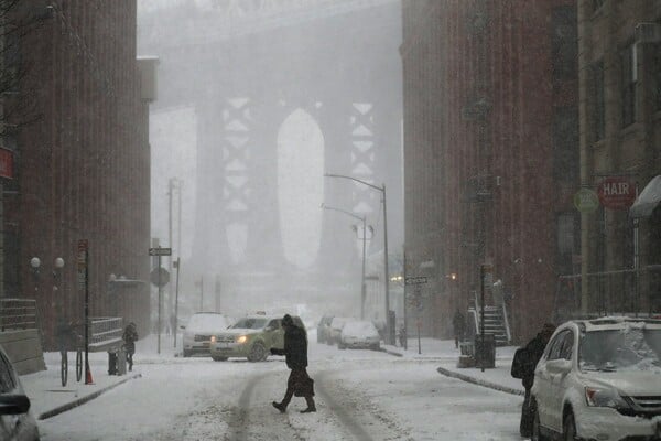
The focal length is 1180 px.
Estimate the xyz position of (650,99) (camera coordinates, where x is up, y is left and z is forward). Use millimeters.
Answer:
(2768, -7342, 27031)

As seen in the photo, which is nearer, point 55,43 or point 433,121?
point 55,43

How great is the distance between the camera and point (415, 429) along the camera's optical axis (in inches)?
642

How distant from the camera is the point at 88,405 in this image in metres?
21.6

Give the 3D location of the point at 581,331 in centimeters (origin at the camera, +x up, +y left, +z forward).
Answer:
(-122, -276, 1297)

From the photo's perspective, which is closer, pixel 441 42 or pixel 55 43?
pixel 55 43

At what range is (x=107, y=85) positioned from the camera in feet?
204

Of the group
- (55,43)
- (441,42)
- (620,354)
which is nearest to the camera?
(620,354)

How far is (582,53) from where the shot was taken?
32062 millimetres

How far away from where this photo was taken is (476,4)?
191ft

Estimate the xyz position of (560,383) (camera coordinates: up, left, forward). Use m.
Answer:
(-1.75, -2.47, 12.68)

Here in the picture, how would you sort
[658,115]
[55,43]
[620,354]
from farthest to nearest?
[55,43], [658,115], [620,354]

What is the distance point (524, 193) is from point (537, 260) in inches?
113

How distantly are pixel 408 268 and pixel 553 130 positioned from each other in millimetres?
10233

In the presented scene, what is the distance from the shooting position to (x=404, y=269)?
162 ft

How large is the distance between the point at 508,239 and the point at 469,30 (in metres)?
13.5

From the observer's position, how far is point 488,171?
177ft

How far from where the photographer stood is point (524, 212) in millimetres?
49281

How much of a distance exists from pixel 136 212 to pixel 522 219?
34.5m

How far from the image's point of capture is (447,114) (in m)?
69.1

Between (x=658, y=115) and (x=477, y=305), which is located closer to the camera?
(x=658, y=115)

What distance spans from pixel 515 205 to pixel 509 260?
244 cm

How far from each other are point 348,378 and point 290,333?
9.75 metres
